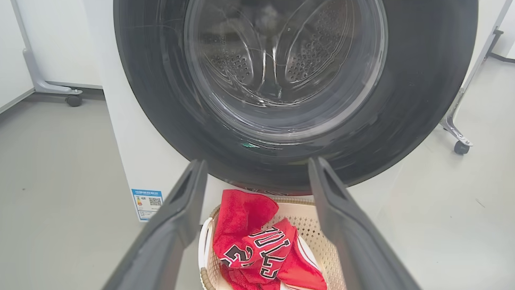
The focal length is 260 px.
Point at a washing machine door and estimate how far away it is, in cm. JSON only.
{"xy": [424, 39], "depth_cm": 31.6}
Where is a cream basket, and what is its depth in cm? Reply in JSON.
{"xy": [310, 221], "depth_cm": 57.5}
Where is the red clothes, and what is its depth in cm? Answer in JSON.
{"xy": [258, 257], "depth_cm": 46.8}
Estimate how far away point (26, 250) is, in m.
0.56
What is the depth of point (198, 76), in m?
0.44
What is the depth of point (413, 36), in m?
0.32
